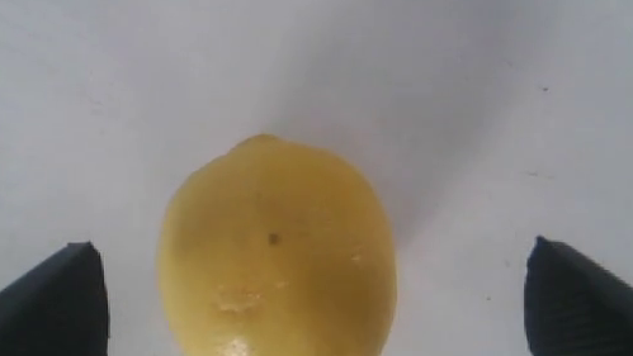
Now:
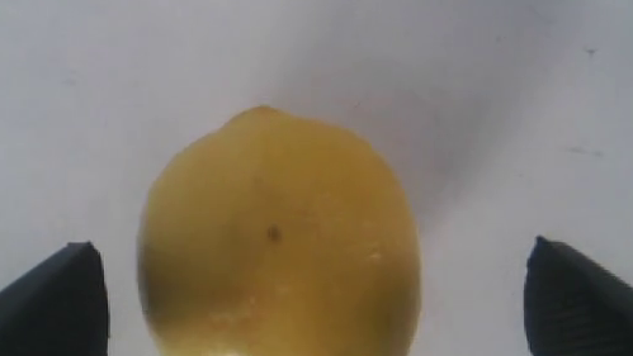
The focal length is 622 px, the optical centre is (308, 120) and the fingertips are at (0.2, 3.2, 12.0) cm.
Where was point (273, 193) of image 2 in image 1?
[272, 206]
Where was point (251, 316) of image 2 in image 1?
[254, 307]
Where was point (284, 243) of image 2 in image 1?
[282, 247]
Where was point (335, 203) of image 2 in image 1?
[324, 214]
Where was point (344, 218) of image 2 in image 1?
[332, 226]
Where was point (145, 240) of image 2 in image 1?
[162, 247]
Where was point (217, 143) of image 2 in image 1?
[225, 165]
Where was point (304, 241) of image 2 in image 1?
[299, 245]
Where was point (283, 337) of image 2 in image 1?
[281, 324]
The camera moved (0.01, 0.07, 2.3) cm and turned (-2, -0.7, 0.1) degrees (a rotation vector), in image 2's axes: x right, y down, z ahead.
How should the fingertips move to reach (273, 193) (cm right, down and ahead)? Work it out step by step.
Same point in image 1: (272, 206)
Lens distortion: small
With the camera's turn undone = (272, 206) rotated by (2, 0.7, -0.1) degrees = (280, 184)
Disparity in y = 184 − 193 = -9 px, too small to triangulate
Depth ≈ 10.9 cm
Right of the camera = (x − centre x) × depth ÷ focal length = (273 − 308) × 10.9 ÷ 622 = -0.6 cm
Down from the camera = (y − centre y) × depth ÷ focal length = (193 − 120) × 10.9 ÷ 622 = 1.3 cm
Offset = (right, down, depth) − fingertips = (-0.6, 1.3, 10.9) − (0.2, 3.2, 12.0) = (-0.8, -1.9, -1.1) cm
Would closing now pinch that exact spot? no
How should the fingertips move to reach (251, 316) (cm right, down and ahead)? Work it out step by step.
Same point in image 1: (254, 307)
Lens distortion: small
With the camera's turn undone = (254, 307) rotated by (2, 0.7, -0.1) degrees = (262, 283)
Disparity in y = 283 − 316 = -33 px
Pixels from centre = 283 − 120 = 163 px
Depth = (focal length × move down − pixels from centre × move ahead) ÷ disparity = (622 × 0.07 − 163 × 2.3) ÷ (-33) = (43.54 − 374.9) ÷ (-33) = -331.36 ÷ (-33) = 10.0 cm
Right of the camera = (x − centre x) × depth ÷ focal length = (251 − 308) × 10.0 ÷ 622 = -0.9 cm
Down from the camera = (y − centre y) × depth ÷ focal length = (316 − 120) × 10.0 ÷ 622 = 3.2 cm
Offset = (right, down, depth) − fingertips = (-0.9, 3.2, 10.0) − (0.2, 3.2, 12.0) = (-1.1, 0.0, -2.0) cm
Would closing now pinch that exact spot? yes
